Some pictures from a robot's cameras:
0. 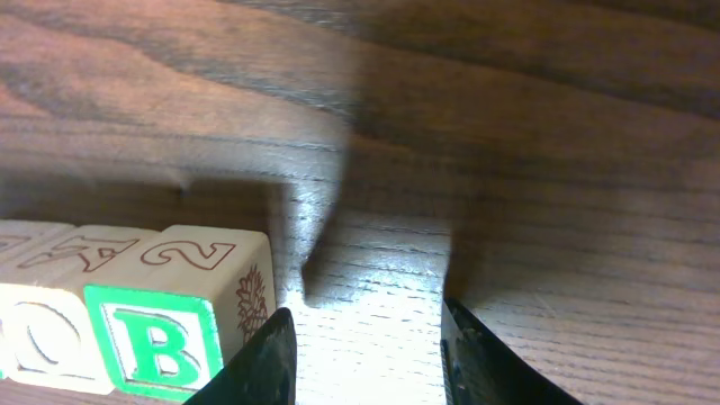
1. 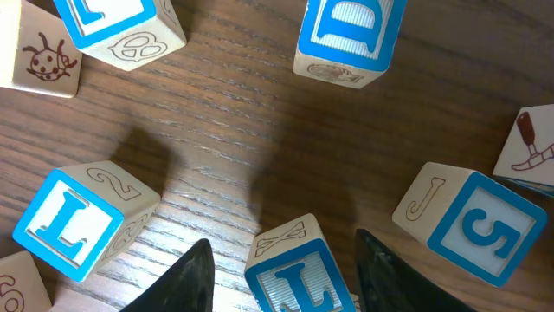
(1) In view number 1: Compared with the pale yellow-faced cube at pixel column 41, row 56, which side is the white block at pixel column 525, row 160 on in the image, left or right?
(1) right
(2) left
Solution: 1
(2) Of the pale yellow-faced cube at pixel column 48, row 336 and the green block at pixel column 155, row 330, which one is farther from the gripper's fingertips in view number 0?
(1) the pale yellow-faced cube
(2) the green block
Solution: 1
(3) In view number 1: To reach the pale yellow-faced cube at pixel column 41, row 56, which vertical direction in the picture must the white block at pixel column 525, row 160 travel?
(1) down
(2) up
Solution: 2
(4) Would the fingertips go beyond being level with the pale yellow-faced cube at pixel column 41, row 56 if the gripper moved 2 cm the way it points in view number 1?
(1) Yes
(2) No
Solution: 2
